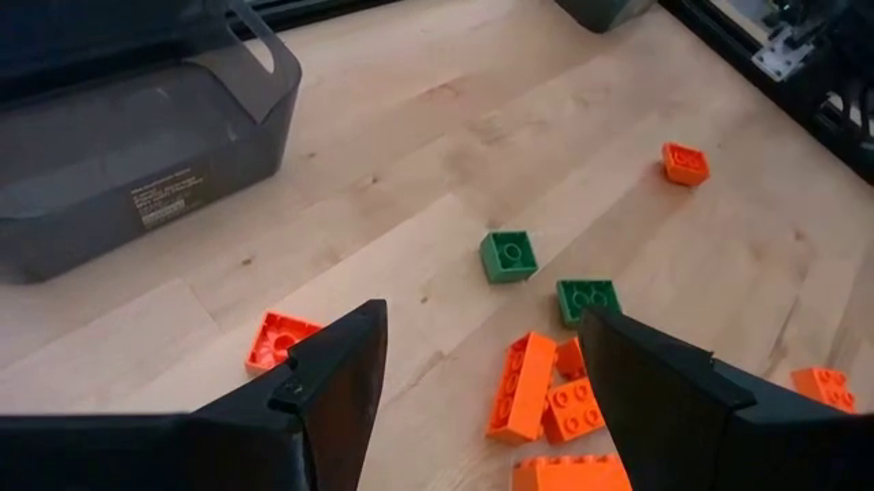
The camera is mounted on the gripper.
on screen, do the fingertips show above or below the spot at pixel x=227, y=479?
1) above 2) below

1) above

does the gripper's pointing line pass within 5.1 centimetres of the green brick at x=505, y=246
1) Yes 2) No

2) No

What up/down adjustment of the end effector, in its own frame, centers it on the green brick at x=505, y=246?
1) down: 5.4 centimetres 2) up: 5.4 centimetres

1) down: 5.4 centimetres

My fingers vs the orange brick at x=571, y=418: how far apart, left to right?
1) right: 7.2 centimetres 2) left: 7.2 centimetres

1) right: 7.2 centimetres

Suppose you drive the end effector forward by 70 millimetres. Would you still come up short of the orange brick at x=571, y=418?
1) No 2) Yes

2) Yes

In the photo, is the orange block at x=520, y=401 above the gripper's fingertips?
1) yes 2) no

2) no

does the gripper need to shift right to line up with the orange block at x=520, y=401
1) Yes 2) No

1) Yes

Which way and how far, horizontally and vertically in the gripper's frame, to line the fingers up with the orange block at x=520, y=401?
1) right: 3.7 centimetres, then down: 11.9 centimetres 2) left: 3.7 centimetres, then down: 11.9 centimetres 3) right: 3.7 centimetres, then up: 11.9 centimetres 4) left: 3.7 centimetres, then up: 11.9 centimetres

1) right: 3.7 centimetres, then down: 11.9 centimetres

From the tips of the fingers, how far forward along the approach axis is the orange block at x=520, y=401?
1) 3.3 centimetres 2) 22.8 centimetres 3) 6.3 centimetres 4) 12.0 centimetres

4) 12.0 centimetres

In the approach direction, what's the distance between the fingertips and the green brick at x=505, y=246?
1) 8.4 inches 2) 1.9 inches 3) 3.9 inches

1) 8.4 inches

